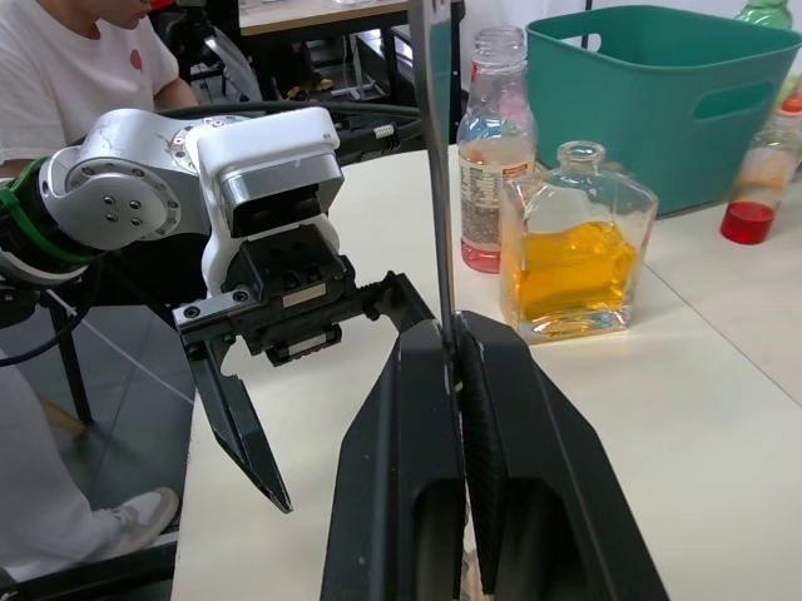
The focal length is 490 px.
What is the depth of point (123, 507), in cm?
102.5
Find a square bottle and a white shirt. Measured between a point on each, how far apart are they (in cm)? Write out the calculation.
Square bottle: pixel (573, 246), depth ~ 33.3 cm
White shirt: pixel (77, 75), depth ~ 84.9 cm
Offset across the image ~ 76.4 cm
Depth offset = 84.9 - 33.3 = 51.6 cm
Straight-line distance = sqrt(offset across the image**2 + depth offset**2) = sqrt(76.4**2 + 51.6**2) = 92.2 cm
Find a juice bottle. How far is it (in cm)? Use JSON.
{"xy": [491, 150], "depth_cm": 38.4}
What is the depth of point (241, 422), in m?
0.176
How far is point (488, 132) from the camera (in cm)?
38.2
